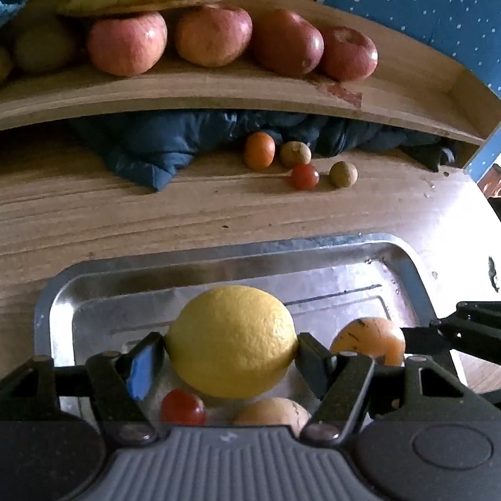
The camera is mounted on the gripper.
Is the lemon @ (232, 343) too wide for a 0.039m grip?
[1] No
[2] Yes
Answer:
[2]
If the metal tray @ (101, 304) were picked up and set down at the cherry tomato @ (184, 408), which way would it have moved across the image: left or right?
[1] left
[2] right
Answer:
[2]
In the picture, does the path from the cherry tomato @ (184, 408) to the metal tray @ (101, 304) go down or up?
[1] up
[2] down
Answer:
[1]
